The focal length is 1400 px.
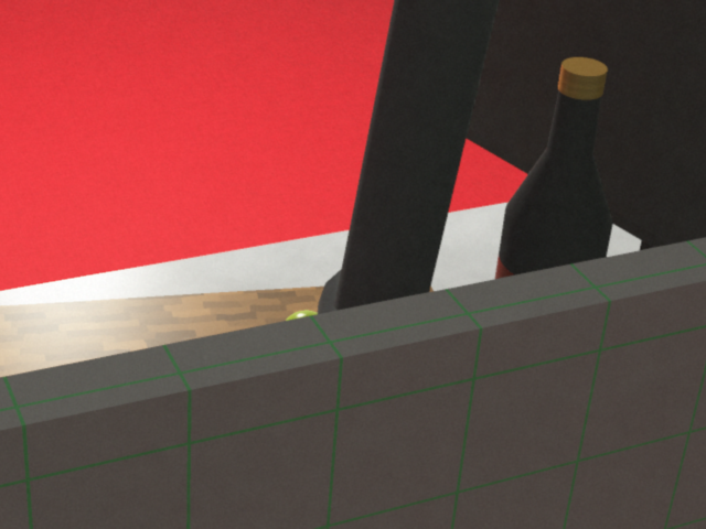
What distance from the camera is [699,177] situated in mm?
1071

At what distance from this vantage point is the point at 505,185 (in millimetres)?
2768

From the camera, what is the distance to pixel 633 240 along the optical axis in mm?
1346

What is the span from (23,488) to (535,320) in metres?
0.141

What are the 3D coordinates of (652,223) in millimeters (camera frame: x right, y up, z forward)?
(239, 33, 1123)

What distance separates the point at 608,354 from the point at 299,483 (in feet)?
0.315

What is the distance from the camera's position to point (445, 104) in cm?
85.4

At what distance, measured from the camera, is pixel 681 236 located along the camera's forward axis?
3.619 feet

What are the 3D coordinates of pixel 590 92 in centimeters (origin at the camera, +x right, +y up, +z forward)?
(15.6, 11.4, 92.6)

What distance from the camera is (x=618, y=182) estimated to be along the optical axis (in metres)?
1.139

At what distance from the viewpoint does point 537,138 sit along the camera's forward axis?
3.929 feet

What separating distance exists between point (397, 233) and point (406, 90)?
0.323 ft

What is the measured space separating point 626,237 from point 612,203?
0.680ft

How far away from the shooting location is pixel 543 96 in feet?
3.864

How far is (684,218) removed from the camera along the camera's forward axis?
1095 mm

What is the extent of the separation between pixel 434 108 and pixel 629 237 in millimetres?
546

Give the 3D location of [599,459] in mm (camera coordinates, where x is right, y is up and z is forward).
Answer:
(74, -58, 421)

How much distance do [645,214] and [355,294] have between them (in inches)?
12.05
